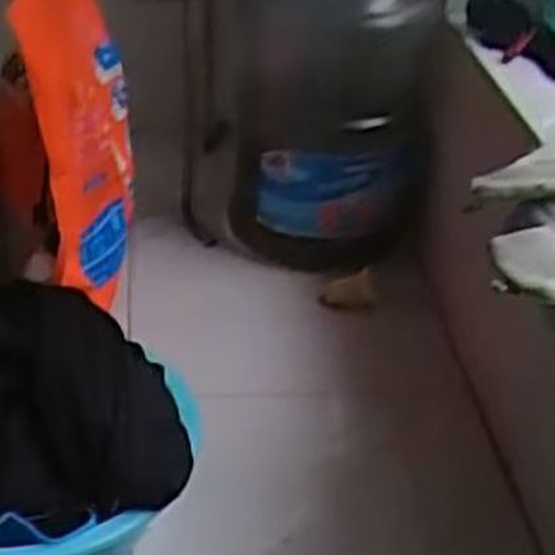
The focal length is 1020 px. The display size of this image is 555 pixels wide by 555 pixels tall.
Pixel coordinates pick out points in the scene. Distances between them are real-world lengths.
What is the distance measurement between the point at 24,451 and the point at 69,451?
0.040m

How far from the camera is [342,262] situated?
1.479 meters

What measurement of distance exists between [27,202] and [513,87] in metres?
0.595

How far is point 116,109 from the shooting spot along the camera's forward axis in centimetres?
133.0

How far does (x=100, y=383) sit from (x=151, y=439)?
6.8 cm

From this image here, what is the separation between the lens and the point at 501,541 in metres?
1.034

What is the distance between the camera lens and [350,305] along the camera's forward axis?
1.374 m

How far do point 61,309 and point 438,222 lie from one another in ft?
2.060

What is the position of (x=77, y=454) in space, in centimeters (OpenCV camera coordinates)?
(-17.5, 15.5, 87.5)

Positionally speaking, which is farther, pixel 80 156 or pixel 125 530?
pixel 80 156

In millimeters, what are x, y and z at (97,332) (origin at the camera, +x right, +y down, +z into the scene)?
(-166, 50, 932)

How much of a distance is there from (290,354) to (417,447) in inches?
10.42

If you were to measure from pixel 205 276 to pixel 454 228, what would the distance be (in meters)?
0.332

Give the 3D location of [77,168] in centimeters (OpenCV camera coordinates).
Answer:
(-22.5, -12.2, 115.8)

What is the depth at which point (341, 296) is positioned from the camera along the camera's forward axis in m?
1.387

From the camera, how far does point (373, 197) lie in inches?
53.51

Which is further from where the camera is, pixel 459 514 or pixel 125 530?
pixel 459 514

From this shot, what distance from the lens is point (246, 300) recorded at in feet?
4.561

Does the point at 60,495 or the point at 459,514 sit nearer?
the point at 60,495

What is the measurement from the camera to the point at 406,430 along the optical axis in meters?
1.168

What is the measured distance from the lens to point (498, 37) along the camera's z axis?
1367 mm
